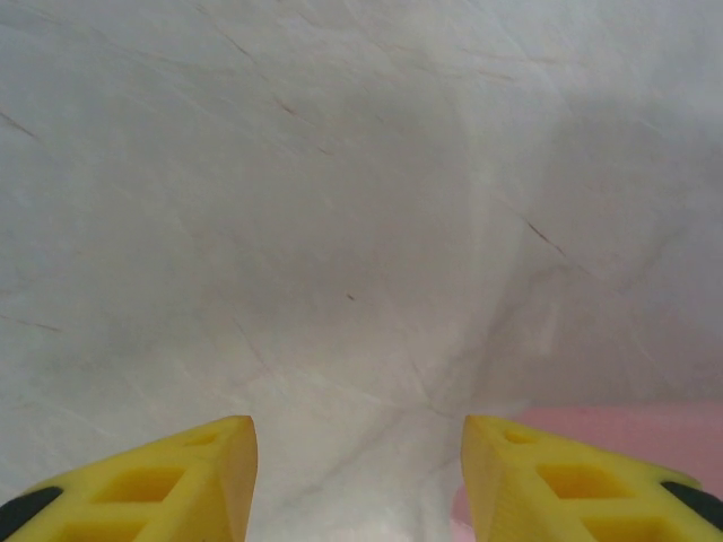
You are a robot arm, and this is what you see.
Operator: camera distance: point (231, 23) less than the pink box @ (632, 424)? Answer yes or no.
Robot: yes
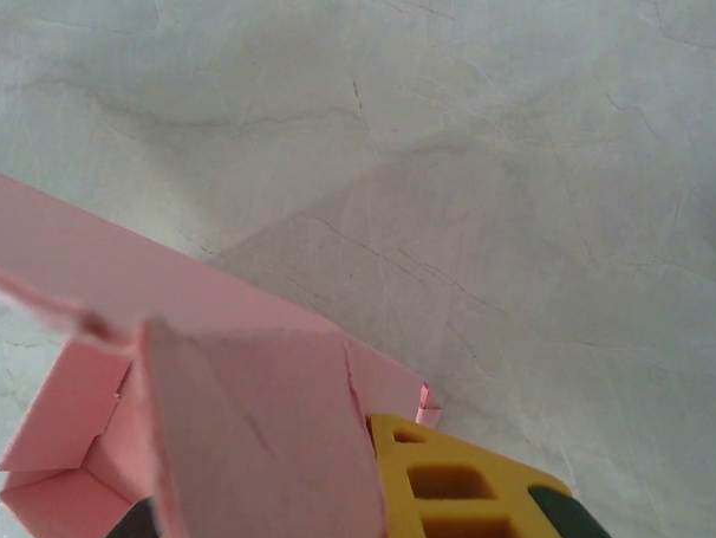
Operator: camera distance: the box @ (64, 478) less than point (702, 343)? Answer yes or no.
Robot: no
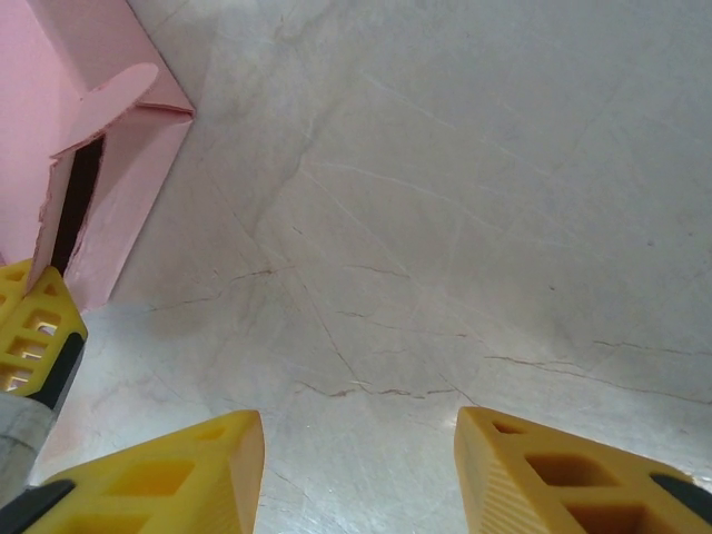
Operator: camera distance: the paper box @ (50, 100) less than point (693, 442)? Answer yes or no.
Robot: no
